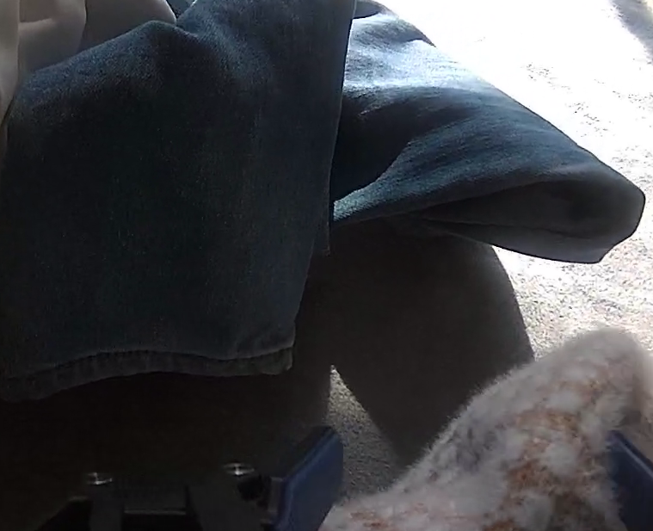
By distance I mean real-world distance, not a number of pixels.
point <348, 392> to point <362, 398> straight line: 0.006 m.
depth of point <620, 167>: 0.408 m.
point <205, 400> distance to camera: 0.247 m.
point <175, 79> z-depth: 0.191 m.
direct distance point <205, 400>–point <175, 79>: 0.122 m.
distance from camera to point <362, 398>: 0.264 m.
which nearer point <348, 392> vs point <183, 356>: Point <183, 356>.
estimated depth of point <160, 71>: 0.189 m.
